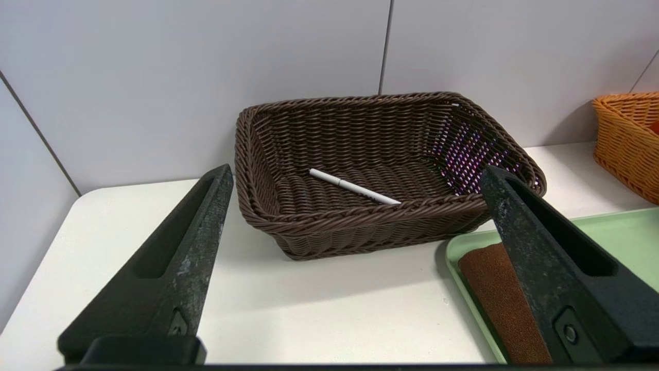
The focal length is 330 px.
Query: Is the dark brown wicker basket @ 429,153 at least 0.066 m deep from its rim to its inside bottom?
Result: Yes
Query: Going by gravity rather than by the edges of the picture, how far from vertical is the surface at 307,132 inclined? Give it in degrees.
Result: 8
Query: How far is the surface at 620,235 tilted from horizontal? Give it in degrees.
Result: 2
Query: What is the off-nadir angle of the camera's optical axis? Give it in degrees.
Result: 49
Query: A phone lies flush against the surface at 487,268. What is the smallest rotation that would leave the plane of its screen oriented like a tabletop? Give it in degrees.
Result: 50
